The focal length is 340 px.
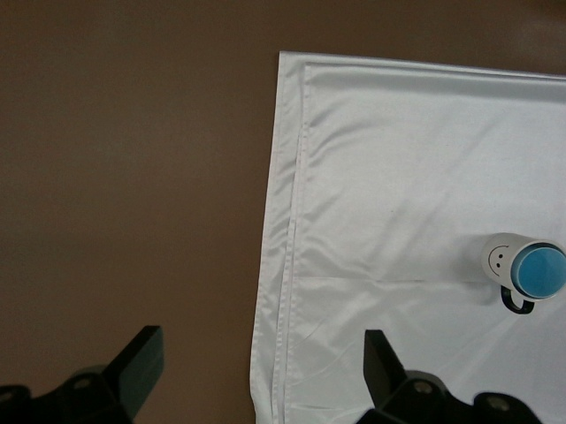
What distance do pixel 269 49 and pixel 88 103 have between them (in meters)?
0.315

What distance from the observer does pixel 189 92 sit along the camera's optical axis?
56.5 centimetres

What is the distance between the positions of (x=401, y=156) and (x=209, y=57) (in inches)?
14.00

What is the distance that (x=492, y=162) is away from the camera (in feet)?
1.861

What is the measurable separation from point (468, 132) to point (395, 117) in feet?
0.404

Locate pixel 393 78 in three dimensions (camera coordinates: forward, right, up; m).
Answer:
(0.553, 0.174, 0.223)

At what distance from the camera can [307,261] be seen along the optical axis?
0.593 metres

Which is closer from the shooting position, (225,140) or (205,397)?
(225,140)

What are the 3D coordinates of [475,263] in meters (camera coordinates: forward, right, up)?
(0.588, 0.327, -0.083)

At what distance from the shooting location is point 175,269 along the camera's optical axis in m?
0.600

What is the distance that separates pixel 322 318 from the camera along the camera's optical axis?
0.604 metres

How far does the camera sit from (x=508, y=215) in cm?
57.8

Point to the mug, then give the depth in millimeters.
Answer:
(505, 261), 512 millimeters

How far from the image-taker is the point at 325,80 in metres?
0.555

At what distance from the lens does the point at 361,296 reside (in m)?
0.599

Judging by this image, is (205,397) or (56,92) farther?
(205,397)

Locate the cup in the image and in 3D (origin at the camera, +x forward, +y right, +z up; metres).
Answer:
[539, 270], at (0.497, 0.372, -0.081)

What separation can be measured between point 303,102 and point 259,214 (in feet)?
0.656

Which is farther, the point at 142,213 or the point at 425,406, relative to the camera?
the point at 142,213
